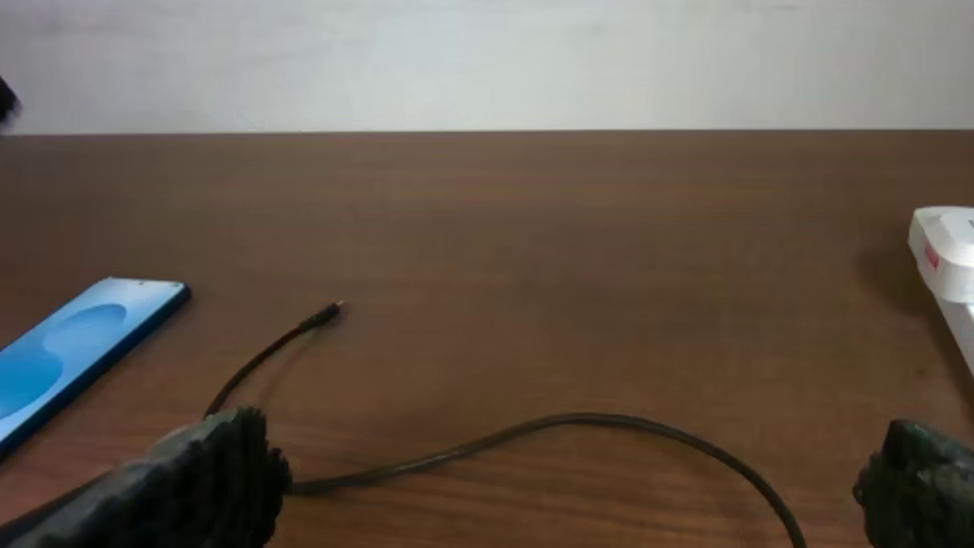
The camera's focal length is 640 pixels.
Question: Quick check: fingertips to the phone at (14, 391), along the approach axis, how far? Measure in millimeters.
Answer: About 205 mm.

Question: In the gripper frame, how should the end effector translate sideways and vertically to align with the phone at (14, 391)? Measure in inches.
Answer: Left: 12.4 in, then down: 6.6 in.

